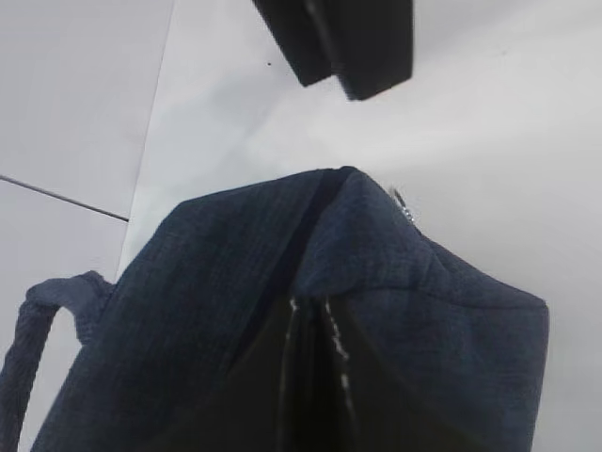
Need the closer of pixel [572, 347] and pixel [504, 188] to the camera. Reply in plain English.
Pretty sure it's pixel [572, 347].
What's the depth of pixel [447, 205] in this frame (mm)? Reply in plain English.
Around 279 millimetres.
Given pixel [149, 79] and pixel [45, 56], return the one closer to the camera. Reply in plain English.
That would be pixel [45, 56].
